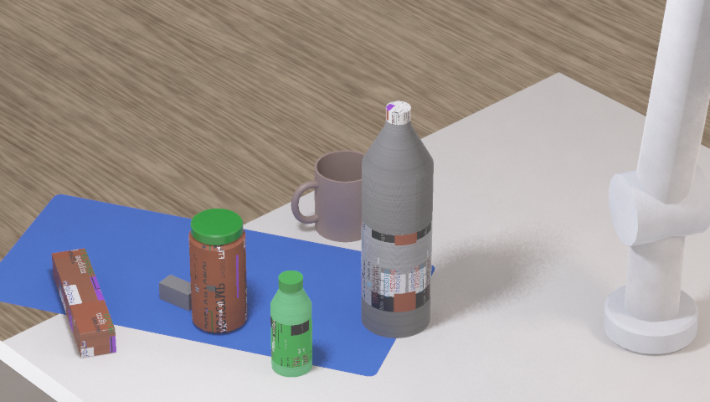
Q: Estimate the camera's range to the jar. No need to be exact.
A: The camera is 3.2 m from the jar.
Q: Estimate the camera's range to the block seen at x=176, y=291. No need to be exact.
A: The camera is 3.3 m from the block seen at x=176, y=291.
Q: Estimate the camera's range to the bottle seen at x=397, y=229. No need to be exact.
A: The camera is 3.2 m from the bottle seen at x=397, y=229.
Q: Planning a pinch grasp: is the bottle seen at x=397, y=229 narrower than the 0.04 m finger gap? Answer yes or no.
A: No
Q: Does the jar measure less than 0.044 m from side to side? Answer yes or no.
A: No
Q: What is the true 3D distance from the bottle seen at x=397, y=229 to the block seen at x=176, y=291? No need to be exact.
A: I get 0.3 m.
